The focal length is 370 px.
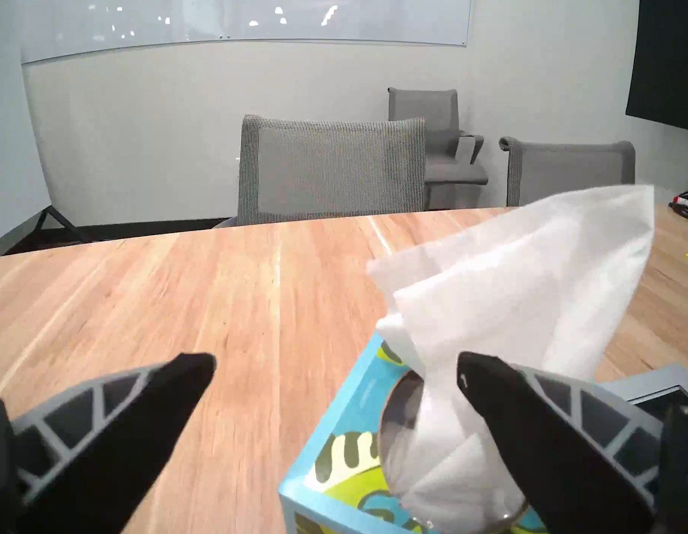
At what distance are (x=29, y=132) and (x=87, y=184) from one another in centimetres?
46.4

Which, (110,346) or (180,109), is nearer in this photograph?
(110,346)

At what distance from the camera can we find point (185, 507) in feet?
0.752

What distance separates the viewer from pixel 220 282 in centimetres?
49.8

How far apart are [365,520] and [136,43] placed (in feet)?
8.166

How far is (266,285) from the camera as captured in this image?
0.492 m

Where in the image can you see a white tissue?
(523, 287)

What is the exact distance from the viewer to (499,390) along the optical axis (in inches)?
3.49

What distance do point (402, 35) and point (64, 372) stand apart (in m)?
2.345

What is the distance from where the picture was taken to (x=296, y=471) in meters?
0.127

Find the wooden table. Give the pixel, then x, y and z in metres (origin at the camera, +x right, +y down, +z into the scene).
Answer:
[172,296], at (-0.223, 0.039, 0.463)

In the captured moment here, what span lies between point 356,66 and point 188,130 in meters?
1.071

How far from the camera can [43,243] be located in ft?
7.251

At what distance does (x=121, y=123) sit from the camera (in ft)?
6.642

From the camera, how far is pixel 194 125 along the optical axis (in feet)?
6.890

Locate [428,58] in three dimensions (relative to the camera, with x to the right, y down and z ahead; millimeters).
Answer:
(516, -1264, 2123)

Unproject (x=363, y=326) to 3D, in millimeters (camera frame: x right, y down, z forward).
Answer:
(23, 67, 413)

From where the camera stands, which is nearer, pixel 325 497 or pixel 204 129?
pixel 325 497
